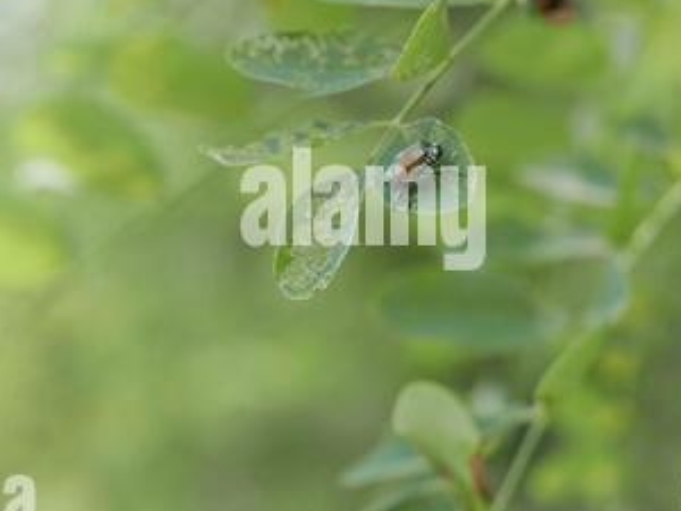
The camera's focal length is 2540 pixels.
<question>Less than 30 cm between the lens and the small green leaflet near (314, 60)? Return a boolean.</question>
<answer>false</answer>
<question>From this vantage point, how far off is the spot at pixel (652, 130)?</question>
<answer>62.5 cm</answer>
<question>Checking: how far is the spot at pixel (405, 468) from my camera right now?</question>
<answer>56.3 cm</answer>
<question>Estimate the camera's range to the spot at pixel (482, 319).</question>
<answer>64.2 cm</answer>
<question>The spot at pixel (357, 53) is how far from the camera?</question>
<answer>49.7 cm</answer>
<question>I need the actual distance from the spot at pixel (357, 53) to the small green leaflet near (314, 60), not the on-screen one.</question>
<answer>1.0 cm</answer>
